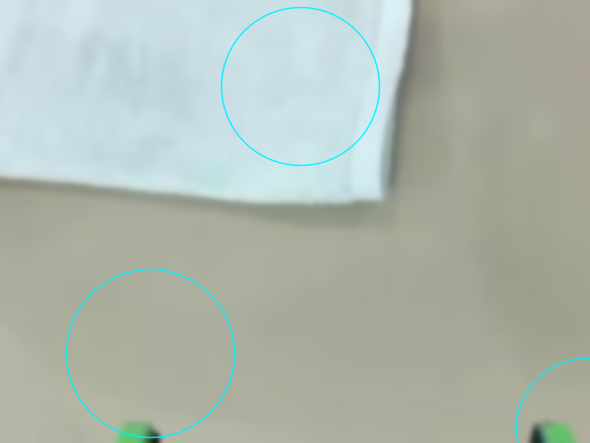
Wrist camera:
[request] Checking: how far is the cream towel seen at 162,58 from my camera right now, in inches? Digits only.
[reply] 15.9
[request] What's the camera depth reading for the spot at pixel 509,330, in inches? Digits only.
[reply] 14.9
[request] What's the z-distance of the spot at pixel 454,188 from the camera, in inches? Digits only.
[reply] 14.9
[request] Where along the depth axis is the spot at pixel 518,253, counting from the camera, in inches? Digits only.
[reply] 14.7
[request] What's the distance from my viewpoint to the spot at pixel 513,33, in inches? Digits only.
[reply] 14.3
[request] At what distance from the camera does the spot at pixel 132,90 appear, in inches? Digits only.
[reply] 16.1
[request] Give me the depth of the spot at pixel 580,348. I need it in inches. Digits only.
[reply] 14.5
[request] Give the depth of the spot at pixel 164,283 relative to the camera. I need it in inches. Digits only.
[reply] 16.3
